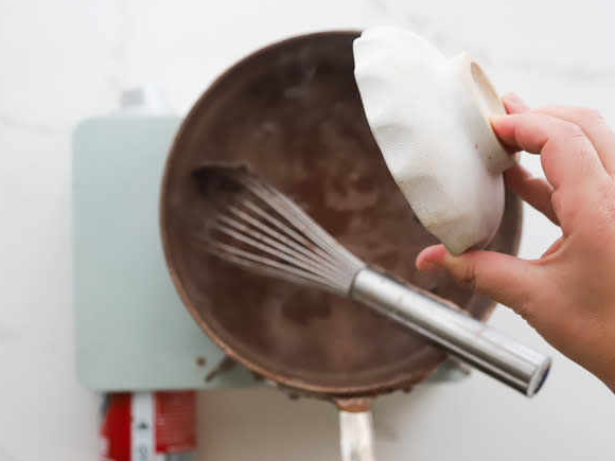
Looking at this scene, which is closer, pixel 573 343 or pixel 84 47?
pixel 573 343

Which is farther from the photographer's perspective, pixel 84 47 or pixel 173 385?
pixel 84 47

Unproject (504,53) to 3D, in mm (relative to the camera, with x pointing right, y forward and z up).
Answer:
(208, 649, 187)

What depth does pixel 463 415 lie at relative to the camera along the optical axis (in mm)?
619

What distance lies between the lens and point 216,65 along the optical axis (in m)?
0.66

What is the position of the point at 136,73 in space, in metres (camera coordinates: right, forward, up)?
(-0.18, 0.67, 0.16)

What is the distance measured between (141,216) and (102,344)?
120 mm

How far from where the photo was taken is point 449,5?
0.66 meters

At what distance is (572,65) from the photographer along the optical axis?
65 centimetres

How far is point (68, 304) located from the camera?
0.65m

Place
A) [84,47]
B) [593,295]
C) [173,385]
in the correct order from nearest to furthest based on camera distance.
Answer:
[593,295] → [173,385] → [84,47]

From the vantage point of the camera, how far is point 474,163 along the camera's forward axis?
1.17 ft

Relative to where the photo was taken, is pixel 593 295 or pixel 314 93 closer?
pixel 593 295

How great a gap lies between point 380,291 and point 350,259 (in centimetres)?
4

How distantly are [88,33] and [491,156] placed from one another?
0.48 metres

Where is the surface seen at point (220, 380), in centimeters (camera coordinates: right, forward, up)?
(-8, 56, -13)

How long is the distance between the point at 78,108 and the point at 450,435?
1.67 ft

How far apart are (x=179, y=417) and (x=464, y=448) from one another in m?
0.28

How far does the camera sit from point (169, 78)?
66 centimetres

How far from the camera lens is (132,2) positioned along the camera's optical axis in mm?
666

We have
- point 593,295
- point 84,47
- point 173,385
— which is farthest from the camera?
point 84,47

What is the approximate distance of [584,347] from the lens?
1.12 ft

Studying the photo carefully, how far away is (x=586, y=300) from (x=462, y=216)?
81 millimetres
